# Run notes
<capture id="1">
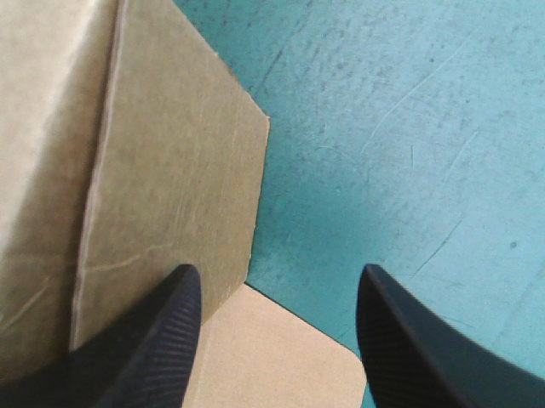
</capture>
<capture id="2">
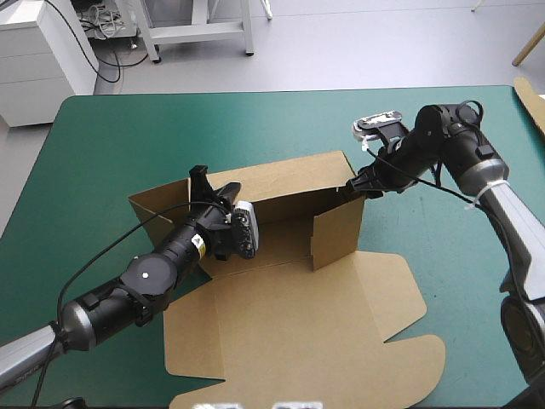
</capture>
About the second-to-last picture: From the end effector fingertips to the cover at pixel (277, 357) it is one hundred fifty-eight millimetres.
